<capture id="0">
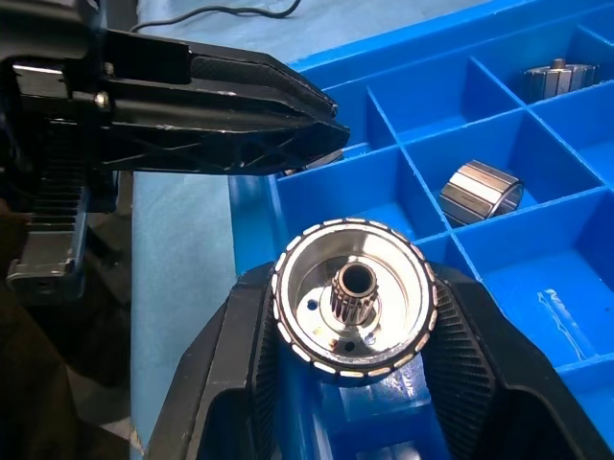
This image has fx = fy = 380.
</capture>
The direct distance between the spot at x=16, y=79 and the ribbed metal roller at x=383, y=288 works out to 3.9 inches.
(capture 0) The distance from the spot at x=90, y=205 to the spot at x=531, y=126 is 6.7 inches.
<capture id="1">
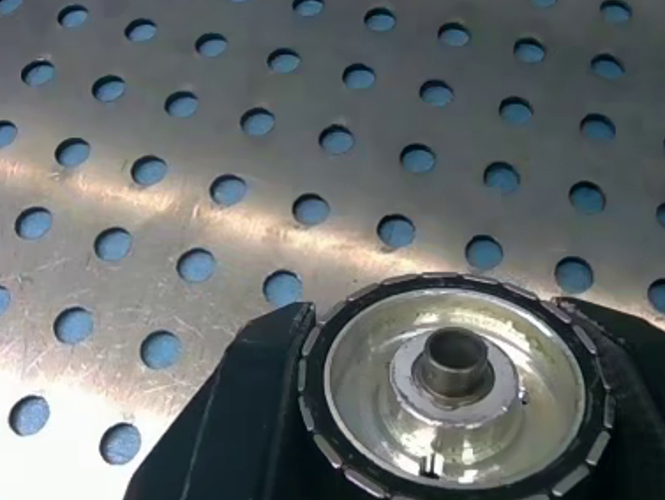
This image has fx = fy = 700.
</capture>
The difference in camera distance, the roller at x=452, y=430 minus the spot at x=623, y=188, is -2.2 inches.
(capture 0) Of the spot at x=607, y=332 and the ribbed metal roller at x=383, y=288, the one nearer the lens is the ribbed metal roller at x=383, y=288.
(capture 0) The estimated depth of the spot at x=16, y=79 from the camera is 3.4 inches.
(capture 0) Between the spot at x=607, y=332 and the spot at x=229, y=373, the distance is 5.7 inches.
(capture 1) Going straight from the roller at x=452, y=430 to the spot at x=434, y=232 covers 2.3 inches.
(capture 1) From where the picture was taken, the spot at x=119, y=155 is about 5.4 inches away.
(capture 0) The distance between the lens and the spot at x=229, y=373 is 2.4 inches.
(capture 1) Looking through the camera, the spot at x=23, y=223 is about 5.2 inches away.
